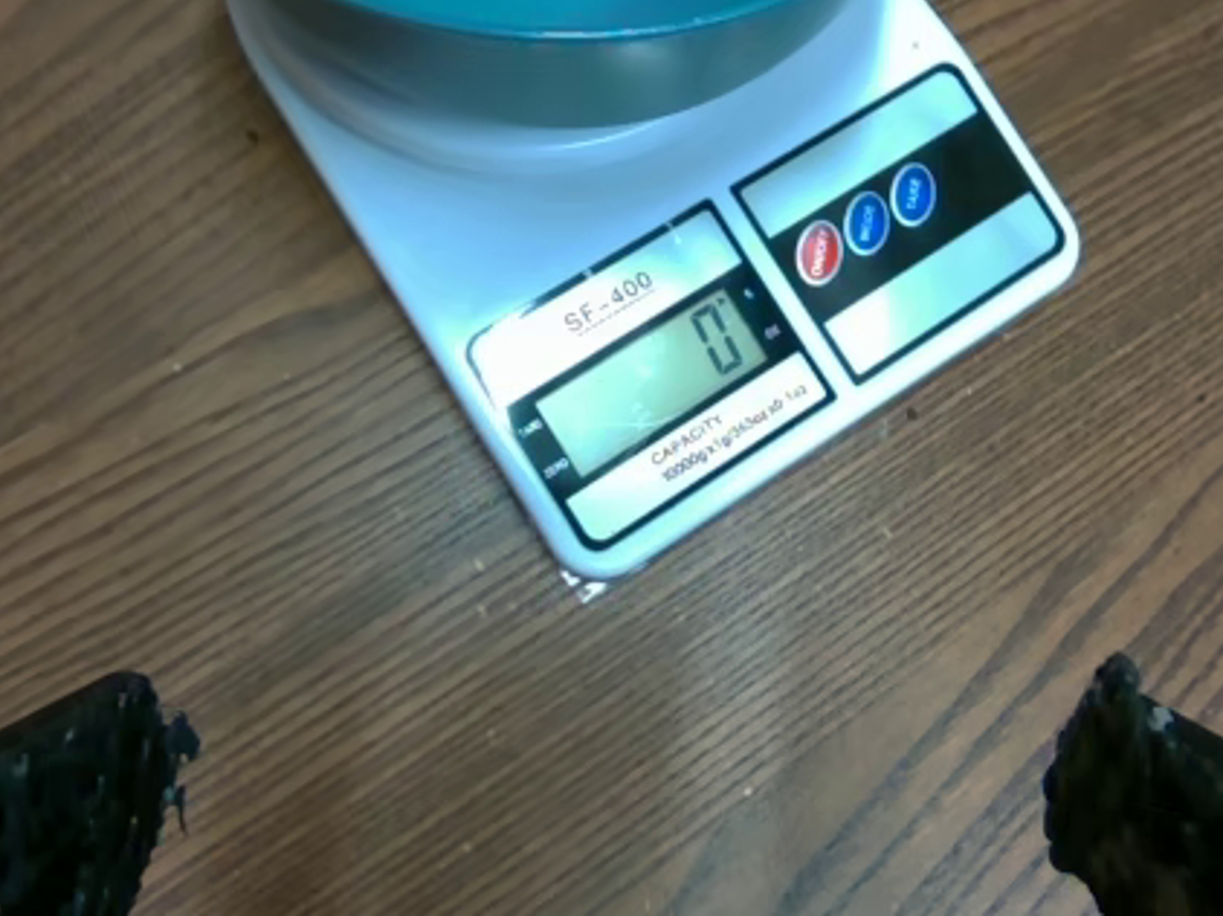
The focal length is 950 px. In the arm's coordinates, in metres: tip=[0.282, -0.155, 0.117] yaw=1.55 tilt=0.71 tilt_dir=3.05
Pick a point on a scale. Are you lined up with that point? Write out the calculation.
Scale: at (450, 204)
Going straight down, the gripper lands at: (595, 680)
Gap right in the image ≈ -0.035 m
Gap up in the image ≈ 0.105 m
Image right, in the arm's axes = (cos(yaw), sin(yaw)) = (cos(1.55), sin(1.55)) = (0.021, 1.000)
Image up, in the arm's axes = (-sin(yaw), cos(yaw)) = (-1.000, 0.021)
Move = gap right * image right + gap up * image up = -0.035 * (0.021, 1.000) + 0.105 * (-1.000, 0.021) = (-0.106, -0.033) m
Goal = tip + move = (0.282, -0.155) + (-0.106, -0.033) = (0.176, -0.188) m
Distance to move = sqrt((-0.106)^2 + (-0.033)^2) = 0.111 m
Lined up (within 0.02 m)? 0.111 >= 0.02, so no
